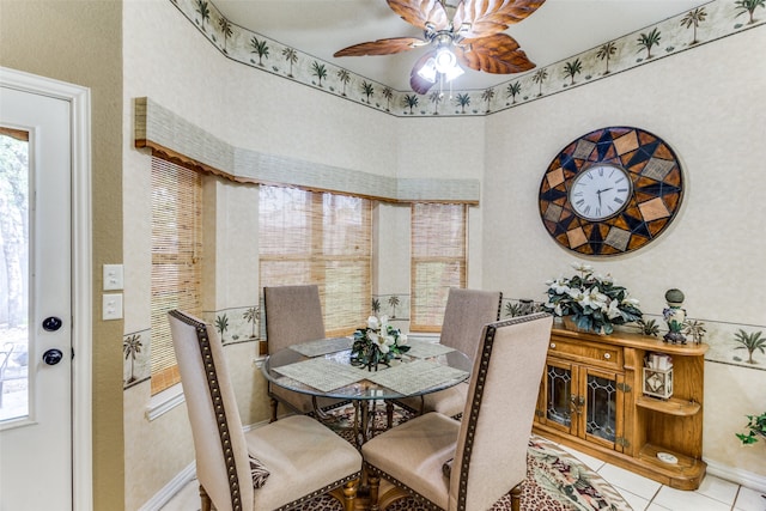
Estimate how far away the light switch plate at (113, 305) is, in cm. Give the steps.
Endpoints: (112, 293), (112, 320)
Physical size ≈ 12.7 cm
Apparent size = 320 − 293 = 27 px
Focal length ≈ 350 px
Depth = focal length × physical size / apparent size = 350 × 12.7 / 27 = 164.6 cm
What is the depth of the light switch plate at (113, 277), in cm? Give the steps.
Endpoints: (113, 263), (113, 290)
Physical size ≈ 12.5 cm
Apparent size = 290 − 263 = 27 px
Depth = focal length × physical size / apparent size = 350 × 12.5 / 27 = 162.0 cm
